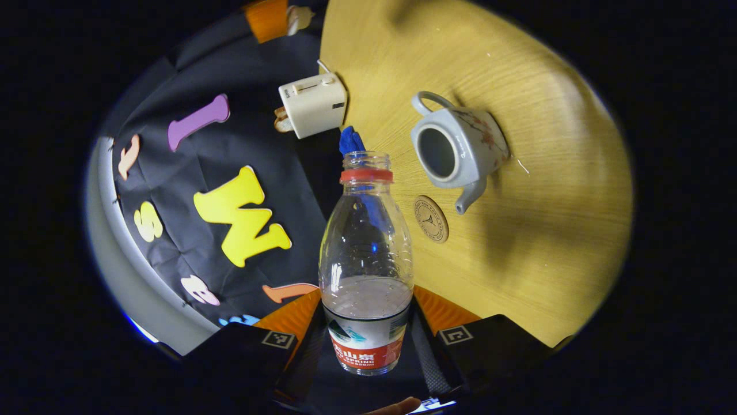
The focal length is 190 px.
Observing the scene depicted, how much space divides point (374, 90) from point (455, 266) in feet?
1.17

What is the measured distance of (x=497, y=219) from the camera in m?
0.15

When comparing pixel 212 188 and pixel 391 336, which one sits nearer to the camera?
pixel 391 336

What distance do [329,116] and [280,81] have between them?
321 millimetres

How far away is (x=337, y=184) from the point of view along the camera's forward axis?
56.1 centimetres

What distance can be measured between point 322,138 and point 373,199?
1.716 ft

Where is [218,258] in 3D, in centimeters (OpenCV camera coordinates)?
(-58.6, 21.8, 51.3)

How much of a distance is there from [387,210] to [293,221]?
519 mm

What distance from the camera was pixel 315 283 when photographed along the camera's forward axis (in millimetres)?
610

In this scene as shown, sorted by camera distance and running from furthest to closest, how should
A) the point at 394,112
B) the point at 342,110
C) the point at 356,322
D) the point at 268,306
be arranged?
the point at 268,306, the point at 342,110, the point at 394,112, the point at 356,322

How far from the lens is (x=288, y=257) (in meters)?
0.57

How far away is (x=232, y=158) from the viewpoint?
1.506 feet

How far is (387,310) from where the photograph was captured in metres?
0.09

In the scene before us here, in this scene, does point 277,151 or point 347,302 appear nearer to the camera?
point 347,302

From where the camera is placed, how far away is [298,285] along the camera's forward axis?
0.60 metres

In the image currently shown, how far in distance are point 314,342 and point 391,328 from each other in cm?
4.8

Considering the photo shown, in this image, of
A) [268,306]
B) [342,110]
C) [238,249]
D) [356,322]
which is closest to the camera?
[356,322]

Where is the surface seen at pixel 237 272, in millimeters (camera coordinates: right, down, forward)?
(-514, 284, 544)

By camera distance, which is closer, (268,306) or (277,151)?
(277,151)

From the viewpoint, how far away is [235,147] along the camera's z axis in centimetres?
45.2

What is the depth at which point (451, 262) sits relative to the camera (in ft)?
0.86

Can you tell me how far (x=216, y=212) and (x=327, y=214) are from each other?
411mm

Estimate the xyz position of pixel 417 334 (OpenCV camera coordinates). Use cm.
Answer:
(2.9, 8.1, 7.8)
